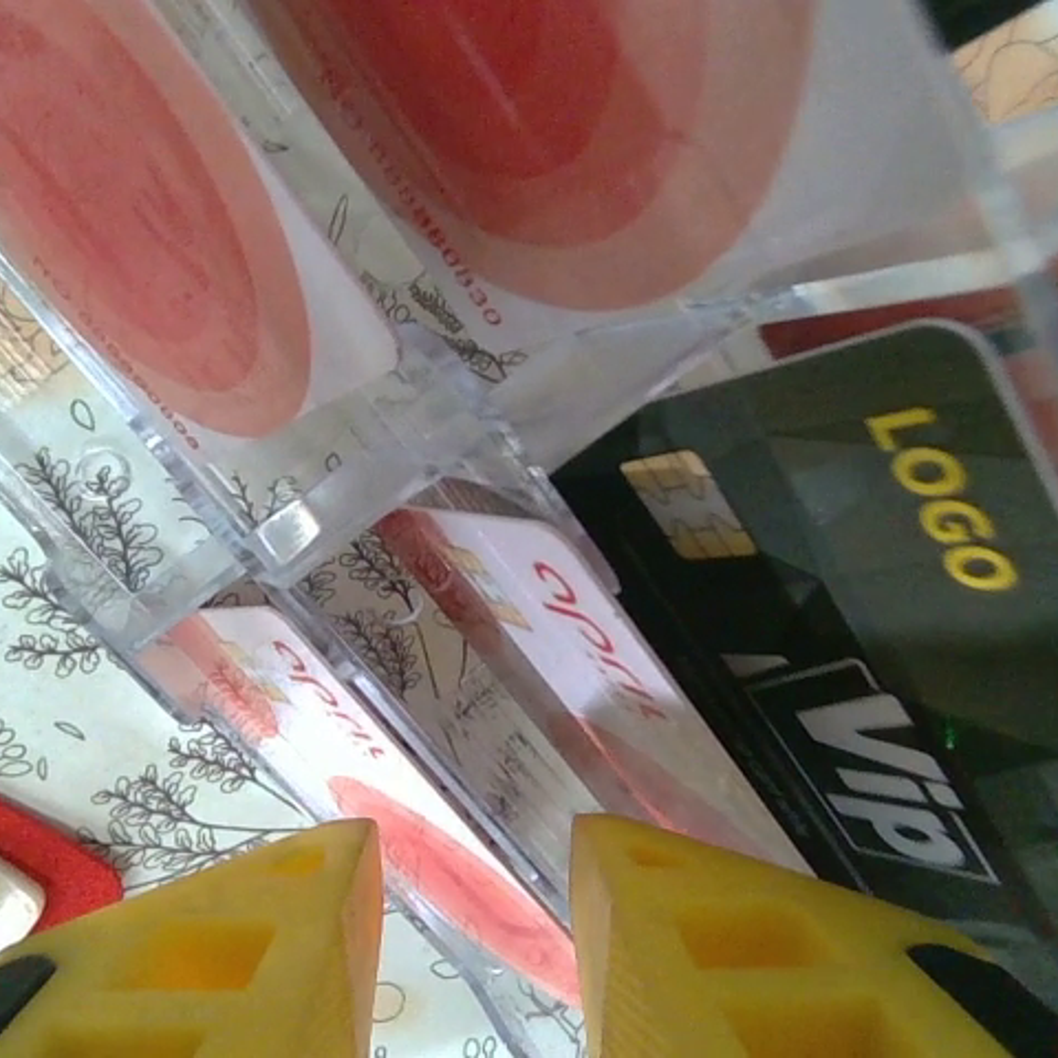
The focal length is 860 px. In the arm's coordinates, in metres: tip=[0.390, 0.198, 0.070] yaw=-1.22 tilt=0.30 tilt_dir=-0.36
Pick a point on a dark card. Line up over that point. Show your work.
Dark card: at (869, 662)
Where the gripper would land: (408, 673)
Offset right in the image ≈ 0.028 m
Offset up in the image ≈ 0.028 m
Image right, in the arm's axes = (cos(yaw), sin(yaw)) = (cos(-1.22), sin(-1.22)) = (0.344, -0.939)
Image up, in the arm's axes = (-sin(yaw), cos(yaw)) = (0.939, 0.344)
Move = offset right × image right + offset up × image up = 0.028 × (0.344, -0.939) + 0.028 × (0.939, 0.344) = (0.036, -0.017) m
Target = tip + move = (0.390, 0.198) + (0.036, -0.017) = (0.426, 0.181) m
Length of the move = √(0.036² + (-0.017)²) = 0.040 m
Already lined up (within 0.02 m)? 0.040 ≥ 0.02, so no
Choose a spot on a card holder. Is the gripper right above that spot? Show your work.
Card holder: at (333, 512)
Where the gripper would land: (408, 673)
Offset right in the image ≈ -0.013 m
Offset up in the image ≈ 0.038 m
Image right, in the arm's axes = (cos(yaw), sin(yaw)) = (cos(-1.22), sin(-1.22)) = (0.344, -0.939)
Image up, in the arm's axes = (-sin(yaw), cos(yaw)) = (0.939, 0.344)
Move = offset right × image right + offset up × image up = -0.013 × (0.344, -0.939) + 0.038 × (0.939, 0.344) = (0.031, 0.025) m
Target = tip + move = (0.390, 0.198) + (0.031, 0.025) = (0.421, 0.223) m
Length of the move = √(0.031² + 0.025²) = 0.040 m
Lined up (within 0.02 m)? 0.040 ≥ 0.02, so no
